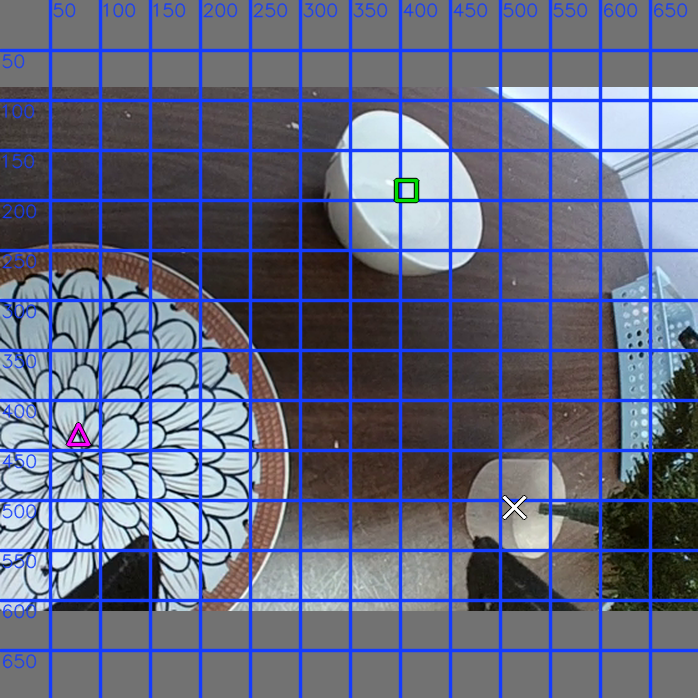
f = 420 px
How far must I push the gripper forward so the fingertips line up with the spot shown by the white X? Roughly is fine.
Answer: 13cm.
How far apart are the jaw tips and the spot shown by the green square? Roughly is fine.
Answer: 27cm.
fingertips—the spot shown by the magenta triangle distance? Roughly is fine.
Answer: 15cm.
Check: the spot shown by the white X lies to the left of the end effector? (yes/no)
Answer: No.
